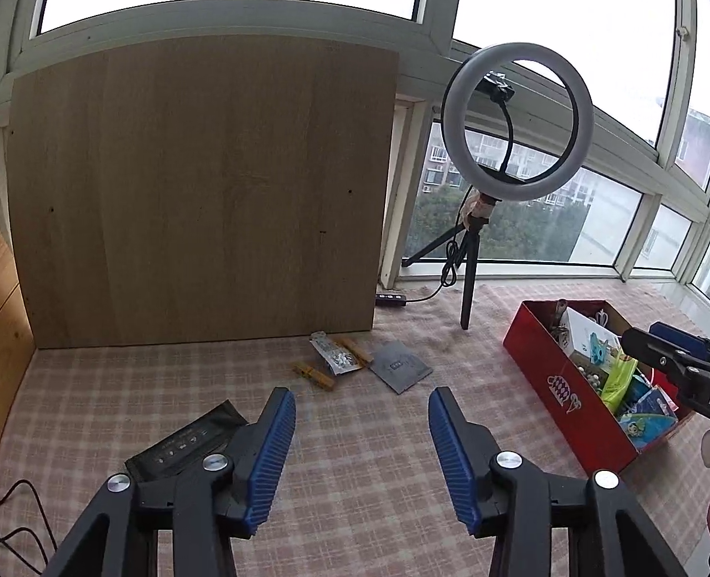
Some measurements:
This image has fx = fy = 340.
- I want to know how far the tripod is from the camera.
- Approximately 53.6 centimetres
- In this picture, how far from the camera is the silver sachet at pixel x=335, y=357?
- Approximately 43.3 centimetres
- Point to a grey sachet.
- x=400, y=366
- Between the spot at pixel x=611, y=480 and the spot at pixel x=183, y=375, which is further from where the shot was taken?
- The spot at pixel x=183, y=375
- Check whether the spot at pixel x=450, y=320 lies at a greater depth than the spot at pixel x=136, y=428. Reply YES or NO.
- YES
